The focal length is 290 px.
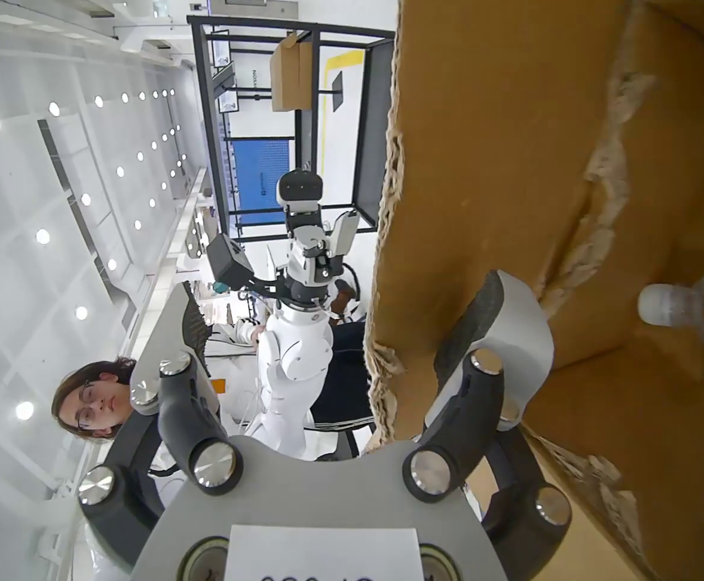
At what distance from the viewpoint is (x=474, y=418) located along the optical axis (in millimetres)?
70

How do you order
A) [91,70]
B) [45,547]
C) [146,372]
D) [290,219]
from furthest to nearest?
[91,70]
[45,547]
[290,219]
[146,372]

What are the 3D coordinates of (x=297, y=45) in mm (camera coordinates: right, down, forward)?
(-183, -807, 841)

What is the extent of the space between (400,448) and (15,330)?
478.5 cm

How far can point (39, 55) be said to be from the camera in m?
2.893

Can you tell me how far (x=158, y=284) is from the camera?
15.945 feet

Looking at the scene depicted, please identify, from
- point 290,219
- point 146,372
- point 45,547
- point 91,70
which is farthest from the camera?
point 91,70

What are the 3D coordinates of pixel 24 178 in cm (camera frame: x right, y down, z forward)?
(-416.1, -140.0, 294.6)

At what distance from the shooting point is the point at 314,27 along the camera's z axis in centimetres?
83.3

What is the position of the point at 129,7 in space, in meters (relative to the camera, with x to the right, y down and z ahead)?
(-3.417, -4.370, 3.461)

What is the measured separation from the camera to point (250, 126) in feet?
10.136

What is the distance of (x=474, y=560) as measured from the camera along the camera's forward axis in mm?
51

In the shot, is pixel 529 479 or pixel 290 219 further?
pixel 290 219

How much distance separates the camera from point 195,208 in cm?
547.3

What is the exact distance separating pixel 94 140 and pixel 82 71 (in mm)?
1062

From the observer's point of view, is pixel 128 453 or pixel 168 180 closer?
pixel 128 453

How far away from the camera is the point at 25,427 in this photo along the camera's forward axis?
109.60 inches

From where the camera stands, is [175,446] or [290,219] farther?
[290,219]

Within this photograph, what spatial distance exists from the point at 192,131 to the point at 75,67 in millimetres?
2114

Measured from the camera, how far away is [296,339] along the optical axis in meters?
0.380

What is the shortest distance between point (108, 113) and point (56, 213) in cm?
198.1

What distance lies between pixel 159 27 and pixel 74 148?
2299 mm

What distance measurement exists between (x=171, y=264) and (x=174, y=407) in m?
6.082
